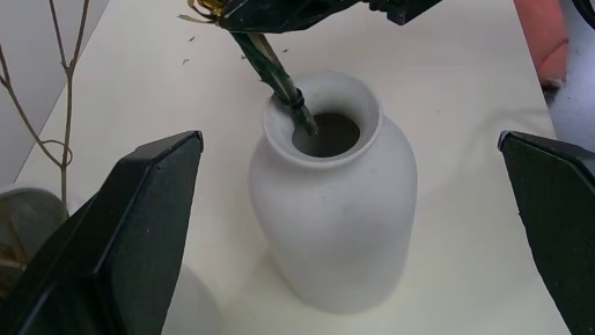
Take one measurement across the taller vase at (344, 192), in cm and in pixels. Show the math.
Physical span: about 7.2 cm
Edge pixels: (250, 192), (416, 192)
Span in the image = 416 - 250 = 166 px
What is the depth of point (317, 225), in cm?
18.4
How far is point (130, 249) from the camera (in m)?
0.07
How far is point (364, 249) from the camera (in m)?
0.20
